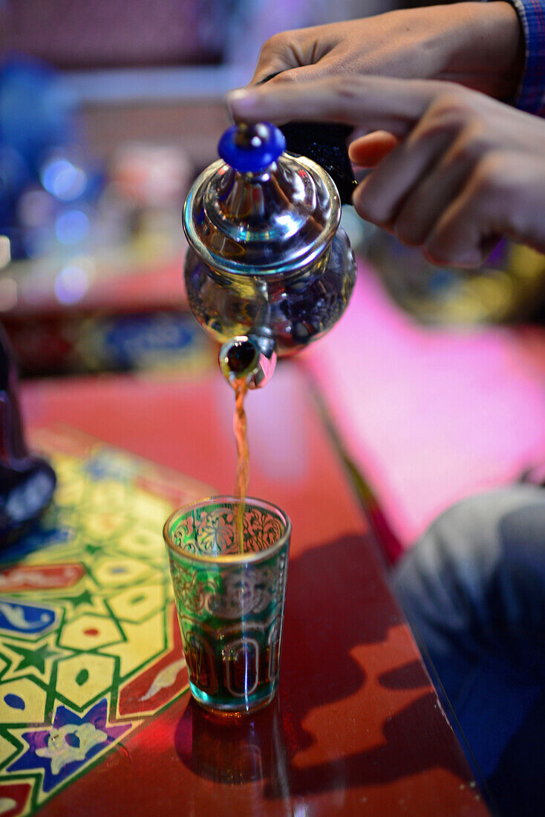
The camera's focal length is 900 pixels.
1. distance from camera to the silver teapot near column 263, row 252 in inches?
Looks like 16.8 inches.
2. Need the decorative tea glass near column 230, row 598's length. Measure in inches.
close to 4.0 inches
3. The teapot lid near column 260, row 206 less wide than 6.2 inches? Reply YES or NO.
YES
